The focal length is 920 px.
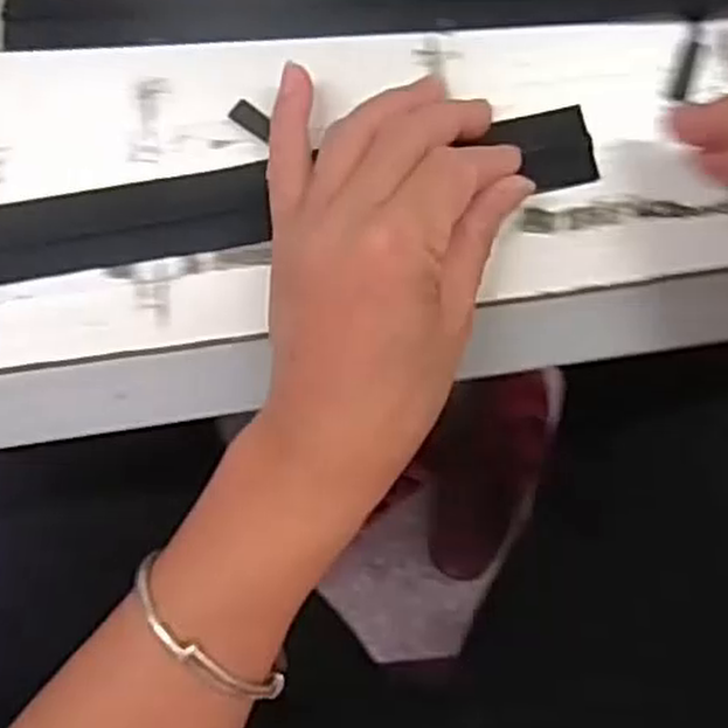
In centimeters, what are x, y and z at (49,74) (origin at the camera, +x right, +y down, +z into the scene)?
(-12.5, -11.5, 34.8)

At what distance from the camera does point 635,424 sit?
51.3 cm

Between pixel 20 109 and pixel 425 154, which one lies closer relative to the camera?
pixel 425 154

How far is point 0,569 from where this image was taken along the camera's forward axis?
461mm

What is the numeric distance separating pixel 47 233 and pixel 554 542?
325 millimetres

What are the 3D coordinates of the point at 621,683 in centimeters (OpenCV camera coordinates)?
(13.2, 15.9, 50.8)

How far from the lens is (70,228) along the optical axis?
1.137 ft

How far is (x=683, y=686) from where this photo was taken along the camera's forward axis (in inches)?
19.41

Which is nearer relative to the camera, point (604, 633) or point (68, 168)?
point (68, 168)

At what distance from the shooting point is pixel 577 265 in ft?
1.157

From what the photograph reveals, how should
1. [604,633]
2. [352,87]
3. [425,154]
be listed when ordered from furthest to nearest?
1. [604,633]
2. [352,87]
3. [425,154]

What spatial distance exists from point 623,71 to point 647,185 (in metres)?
0.046

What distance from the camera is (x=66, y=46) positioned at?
0.350m

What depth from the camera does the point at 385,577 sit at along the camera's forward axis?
42.39 inches

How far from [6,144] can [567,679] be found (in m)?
0.389

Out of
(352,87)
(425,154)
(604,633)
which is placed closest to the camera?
(425,154)

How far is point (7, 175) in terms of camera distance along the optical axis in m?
0.349

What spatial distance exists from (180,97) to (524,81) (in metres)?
0.135

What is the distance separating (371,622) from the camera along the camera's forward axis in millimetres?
1076

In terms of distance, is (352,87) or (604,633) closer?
(352,87)

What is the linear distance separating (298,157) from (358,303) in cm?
7.2

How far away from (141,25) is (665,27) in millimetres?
208

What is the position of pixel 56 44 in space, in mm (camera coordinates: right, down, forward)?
(-123, -128, 349)
